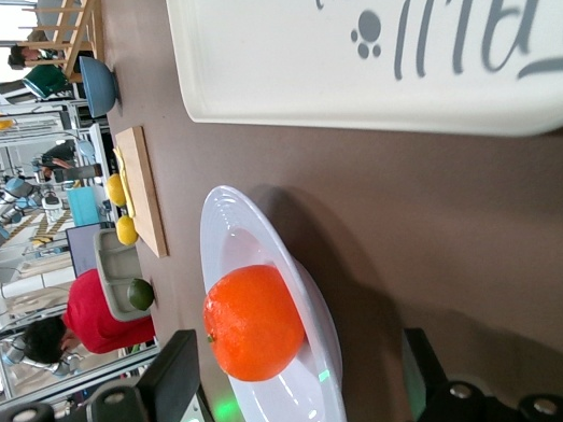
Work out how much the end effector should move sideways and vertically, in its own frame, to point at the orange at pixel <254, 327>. Shift 3.3 centimetres left and 3.5 centimetres down.
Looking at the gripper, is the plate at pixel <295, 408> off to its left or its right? Pretty sure it's left.
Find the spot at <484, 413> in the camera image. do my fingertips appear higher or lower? The fingertips are higher in the camera image.
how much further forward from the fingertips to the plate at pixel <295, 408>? The plate at pixel <295, 408> is 12.3 centimetres ahead.
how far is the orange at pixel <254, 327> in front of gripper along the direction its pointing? Around 8.6 centimetres to go.
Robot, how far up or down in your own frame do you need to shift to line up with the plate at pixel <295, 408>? Looks like 11.4 centimetres down.
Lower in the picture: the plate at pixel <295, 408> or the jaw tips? In the picture, the plate at pixel <295, 408> appears lower than the jaw tips.
